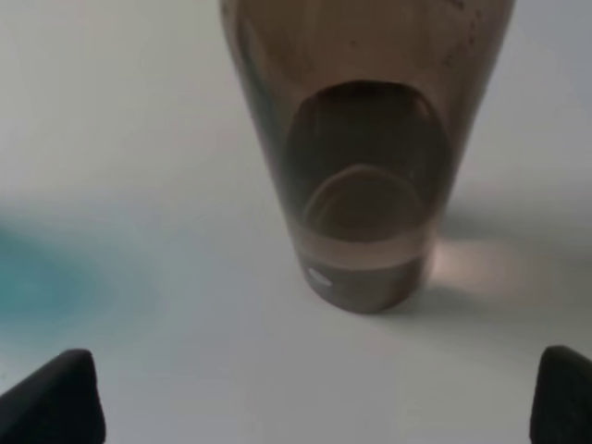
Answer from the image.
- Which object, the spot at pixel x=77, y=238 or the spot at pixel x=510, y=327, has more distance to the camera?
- My answer is the spot at pixel x=77, y=238.
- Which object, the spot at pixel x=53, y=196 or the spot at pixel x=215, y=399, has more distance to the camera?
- My answer is the spot at pixel x=53, y=196.
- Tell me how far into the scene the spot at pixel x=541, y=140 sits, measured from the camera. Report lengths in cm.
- Roughly 30.2 cm from the viewpoint.
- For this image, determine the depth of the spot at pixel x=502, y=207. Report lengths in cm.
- Roughly 28.8 cm.
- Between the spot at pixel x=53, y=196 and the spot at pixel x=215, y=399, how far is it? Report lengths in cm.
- Around 15.0 cm, point to point.
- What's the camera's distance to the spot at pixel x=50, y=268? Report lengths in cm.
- Maybe 30.2 cm.
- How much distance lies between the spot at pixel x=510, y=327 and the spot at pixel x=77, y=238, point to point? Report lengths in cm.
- It's about 22.6 cm.
